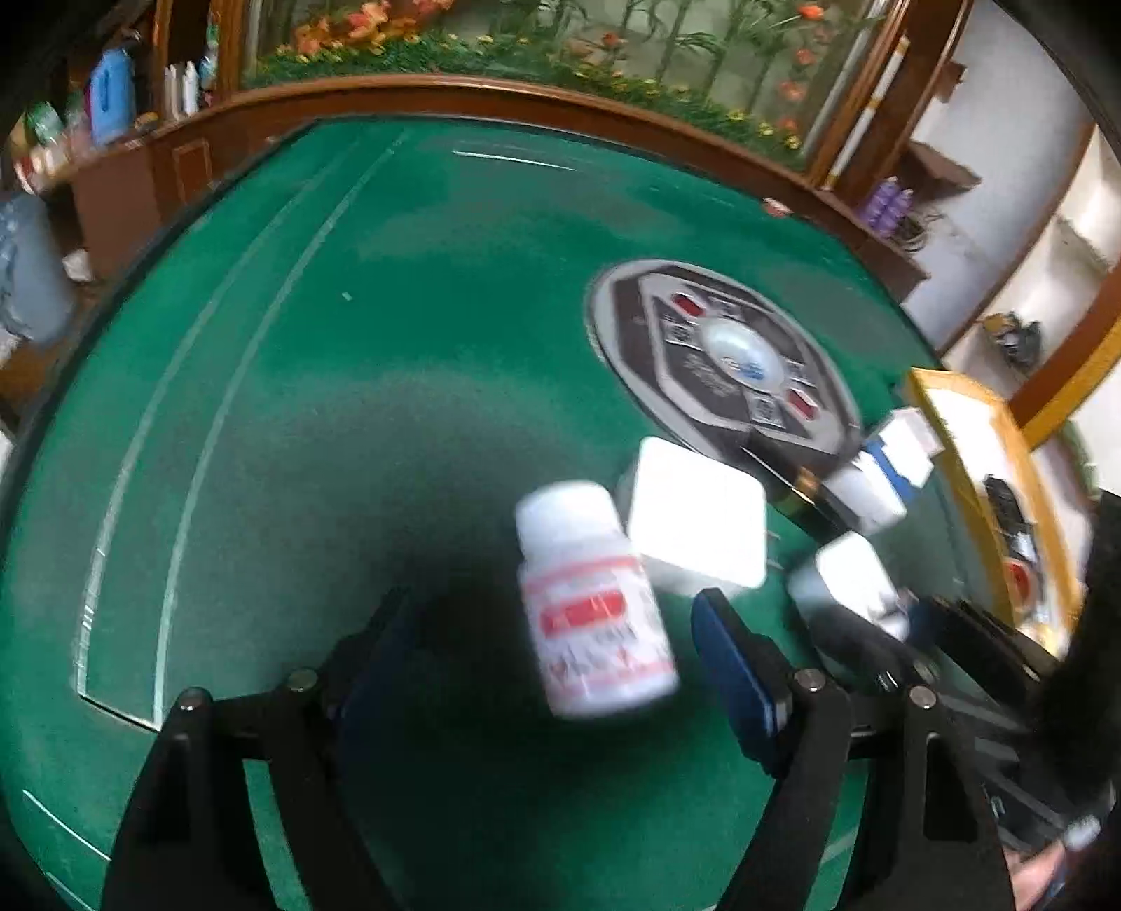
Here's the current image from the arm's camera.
Q1. Depth estimate for the red label located at (604, 605), please. Answer in cm. Roughly is fine.
A1. 9cm

Q2. Ignore everything else; how wide is the white pill bottle (cm)? Roughly is fine.
A2. 3cm

Q3. Could you check which is nearer to the camera, the small white box located at (694, 517) or the white pill bottle?
A3. the white pill bottle

Q4. I need the actual distance from the white pill bottle located at (604, 659) to the small white box located at (694, 517), not the on-screen one. Answer in cm. Roughly is fine.
A4. 7cm

